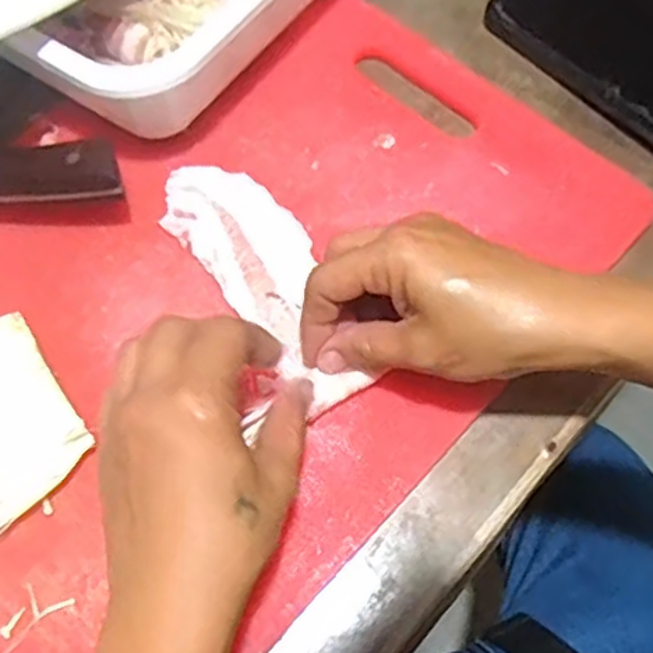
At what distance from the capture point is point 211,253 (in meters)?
0.383

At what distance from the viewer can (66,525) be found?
33.0 centimetres

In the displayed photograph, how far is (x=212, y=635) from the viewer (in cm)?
24.8

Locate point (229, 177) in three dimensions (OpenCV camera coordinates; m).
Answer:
(-0.050, -0.075, 0.401)

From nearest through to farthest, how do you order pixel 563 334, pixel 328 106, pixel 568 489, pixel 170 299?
pixel 563 334, pixel 170 299, pixel 328 106, pixel 568 489

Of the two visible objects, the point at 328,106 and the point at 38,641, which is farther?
the point at 328,106

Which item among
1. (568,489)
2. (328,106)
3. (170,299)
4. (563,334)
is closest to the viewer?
(563,334)

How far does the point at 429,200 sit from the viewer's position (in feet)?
1.333

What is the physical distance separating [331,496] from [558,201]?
0.616 feet

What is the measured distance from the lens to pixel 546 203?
40.3 cm

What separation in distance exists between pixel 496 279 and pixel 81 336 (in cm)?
19.3

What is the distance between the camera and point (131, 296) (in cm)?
37.6

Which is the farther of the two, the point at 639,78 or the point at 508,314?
the point at 639,78

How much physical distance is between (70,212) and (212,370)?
166 millimetres

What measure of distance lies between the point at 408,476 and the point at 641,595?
0.248 m

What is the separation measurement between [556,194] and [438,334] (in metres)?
0.137

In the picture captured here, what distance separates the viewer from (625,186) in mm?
400

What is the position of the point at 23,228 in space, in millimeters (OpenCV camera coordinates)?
(-153, -49, 387)

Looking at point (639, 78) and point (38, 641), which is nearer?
point (38, 641)

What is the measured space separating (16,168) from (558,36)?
29.6 centimetres

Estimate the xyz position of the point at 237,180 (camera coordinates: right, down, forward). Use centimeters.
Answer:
(-4.6, -7.3, 40.0)

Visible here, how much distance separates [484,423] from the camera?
0.365 meters

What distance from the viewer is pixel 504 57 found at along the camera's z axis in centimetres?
45.0
